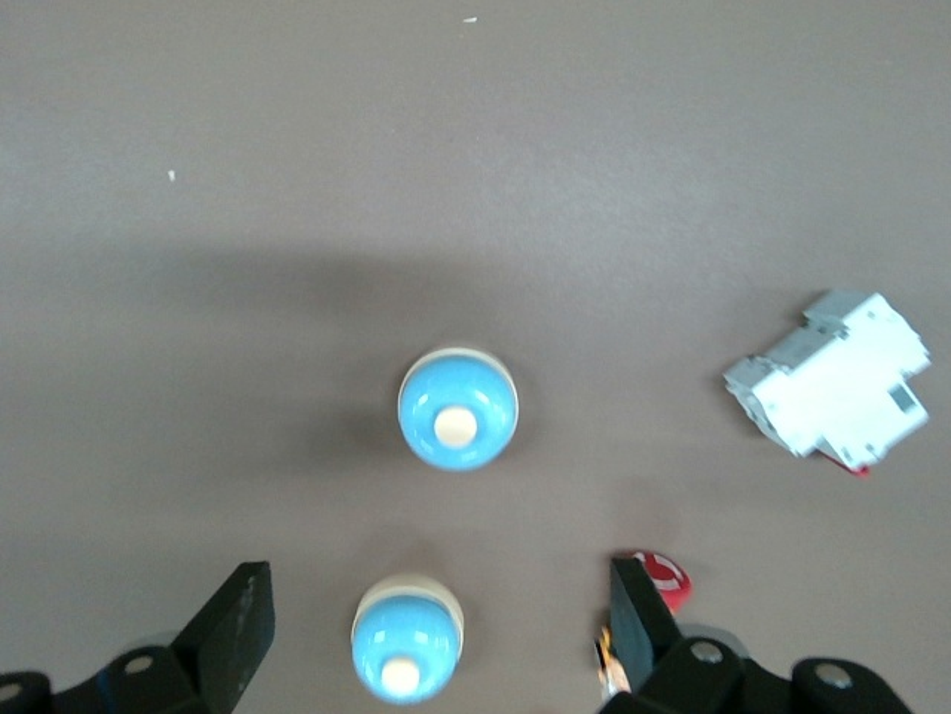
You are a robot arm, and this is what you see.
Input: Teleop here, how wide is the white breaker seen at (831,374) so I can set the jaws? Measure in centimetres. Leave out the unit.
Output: 8
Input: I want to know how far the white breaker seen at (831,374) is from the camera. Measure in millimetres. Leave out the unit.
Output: 266
